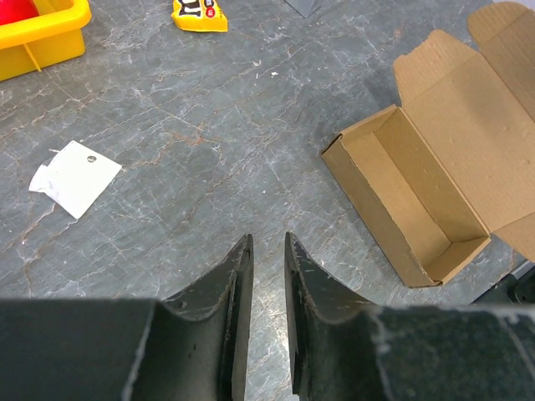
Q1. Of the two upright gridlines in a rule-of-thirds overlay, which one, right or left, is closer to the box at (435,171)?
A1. Right.

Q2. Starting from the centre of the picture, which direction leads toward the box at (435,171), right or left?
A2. Right.

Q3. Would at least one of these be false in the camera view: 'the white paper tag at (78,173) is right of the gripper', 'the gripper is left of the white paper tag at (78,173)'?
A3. Yes.

